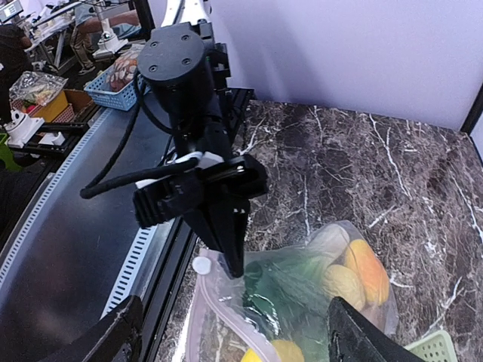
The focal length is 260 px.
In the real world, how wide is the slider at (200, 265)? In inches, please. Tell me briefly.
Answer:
Measured across, the slider at (200, 265) comes to 0.6 inches.
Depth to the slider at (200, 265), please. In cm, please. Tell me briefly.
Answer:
Looking through the camera, the slider at (200, 265) is about 21.5 centimetres away.
